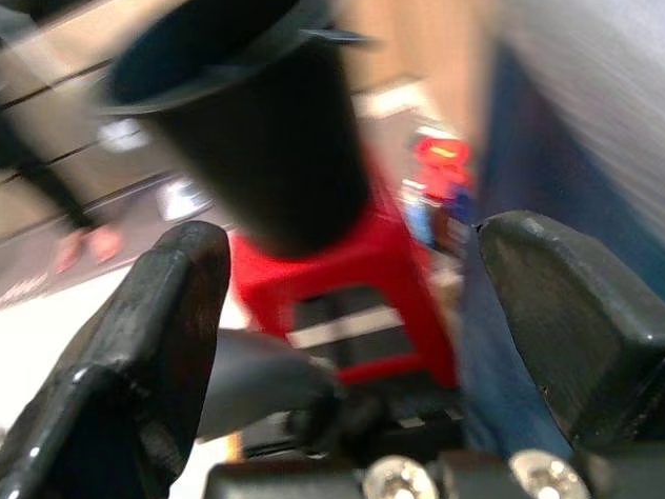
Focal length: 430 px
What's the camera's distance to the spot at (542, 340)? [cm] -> 8.0
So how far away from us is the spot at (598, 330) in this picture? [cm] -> 6.5
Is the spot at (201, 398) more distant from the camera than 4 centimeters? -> yes
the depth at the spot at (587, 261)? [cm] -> 7.0
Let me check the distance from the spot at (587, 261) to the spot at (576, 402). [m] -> 0.024
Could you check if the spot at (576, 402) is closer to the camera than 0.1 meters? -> yes
